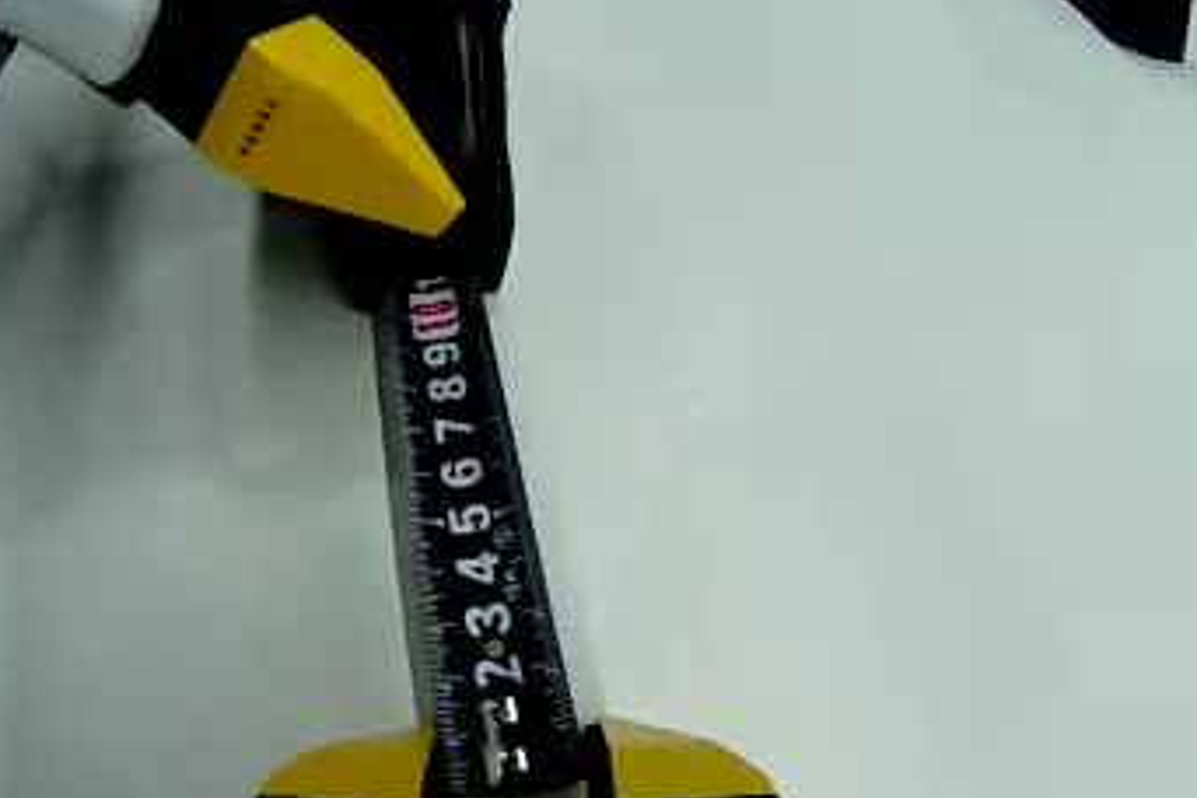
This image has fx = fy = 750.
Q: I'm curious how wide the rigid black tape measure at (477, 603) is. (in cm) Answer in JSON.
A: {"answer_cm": 2.4}
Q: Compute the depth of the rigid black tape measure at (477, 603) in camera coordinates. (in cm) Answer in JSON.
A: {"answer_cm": 12.5}
